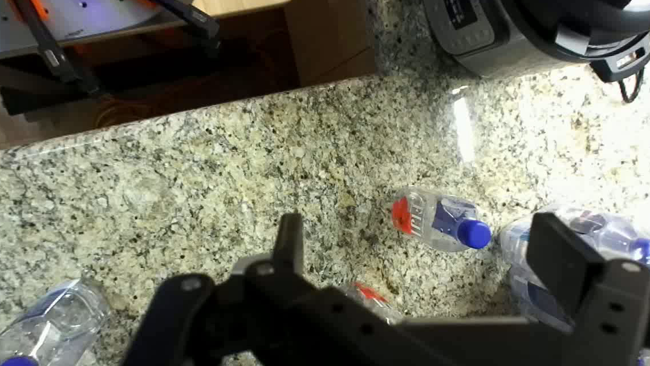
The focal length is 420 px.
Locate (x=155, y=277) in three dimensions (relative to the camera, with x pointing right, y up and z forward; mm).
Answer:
(-214, -120, 537)

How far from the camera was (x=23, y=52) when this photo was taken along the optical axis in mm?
509

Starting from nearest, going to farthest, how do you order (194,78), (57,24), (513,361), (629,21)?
(513,361) < (629,21) < (57,24) < (194,78)

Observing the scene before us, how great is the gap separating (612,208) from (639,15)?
0.425m

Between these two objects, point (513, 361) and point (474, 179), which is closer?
point (513, 361)

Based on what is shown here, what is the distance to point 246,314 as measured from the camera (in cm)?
11.4

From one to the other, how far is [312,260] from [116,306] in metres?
0.253

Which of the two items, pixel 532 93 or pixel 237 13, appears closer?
pixel 237 13

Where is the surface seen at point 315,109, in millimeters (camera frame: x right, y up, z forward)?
(-13, 98, 564)

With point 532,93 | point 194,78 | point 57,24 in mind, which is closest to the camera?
point 57,24

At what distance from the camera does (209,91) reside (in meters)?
1.352

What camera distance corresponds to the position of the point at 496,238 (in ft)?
2.139

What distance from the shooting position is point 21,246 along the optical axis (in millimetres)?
499

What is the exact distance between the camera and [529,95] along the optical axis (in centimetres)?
64.1

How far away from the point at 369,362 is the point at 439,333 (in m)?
0.024

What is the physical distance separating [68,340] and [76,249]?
0.142 metres

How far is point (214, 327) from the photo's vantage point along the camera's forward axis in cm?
11.1

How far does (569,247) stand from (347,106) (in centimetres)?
46.5

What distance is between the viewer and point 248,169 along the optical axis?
55.1 centimetres

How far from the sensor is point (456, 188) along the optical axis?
2.055 feet

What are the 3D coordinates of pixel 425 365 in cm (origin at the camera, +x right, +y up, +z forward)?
(1.7, -3.2, 7.1)

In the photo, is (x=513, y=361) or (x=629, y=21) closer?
(x=513, y=361)

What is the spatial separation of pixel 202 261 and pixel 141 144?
0.541 feet
